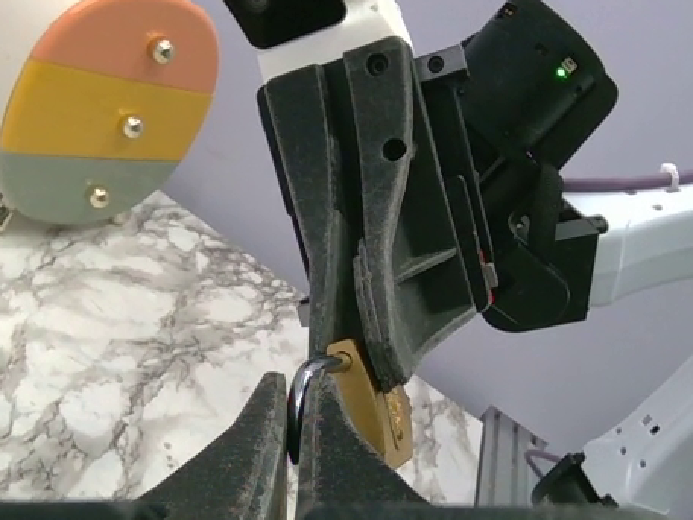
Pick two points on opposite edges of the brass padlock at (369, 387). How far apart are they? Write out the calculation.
Real size: about 3.8 cm
Edges: (350, 340), (402, 463)
Size in pixels = sqrt((402 - 350)^2 + (463 - 340)^2) = 134 px
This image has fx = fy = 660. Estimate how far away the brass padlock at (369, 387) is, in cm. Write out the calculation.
Distance from the camera = focal length * real size / size in pixels = 660 * 3.8 / 134 = 18.7 cm
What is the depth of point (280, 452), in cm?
10.0
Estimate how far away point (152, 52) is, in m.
0.565
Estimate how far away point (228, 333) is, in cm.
67.7
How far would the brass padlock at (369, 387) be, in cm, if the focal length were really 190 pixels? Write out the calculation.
Distance from the camera = focal length * real size / size in pixels = 190 * 3.8 / 134 = 5.4 cm
